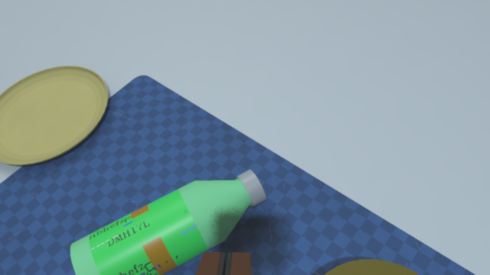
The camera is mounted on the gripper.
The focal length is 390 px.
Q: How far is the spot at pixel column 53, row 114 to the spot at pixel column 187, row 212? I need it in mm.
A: approximately 255 mm
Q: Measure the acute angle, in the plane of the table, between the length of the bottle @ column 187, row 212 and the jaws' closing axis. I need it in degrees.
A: approximately 29 degrees
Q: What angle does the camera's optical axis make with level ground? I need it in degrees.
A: approximately 53 degrees
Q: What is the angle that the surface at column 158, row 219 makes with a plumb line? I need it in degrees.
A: approximately 87 degrees
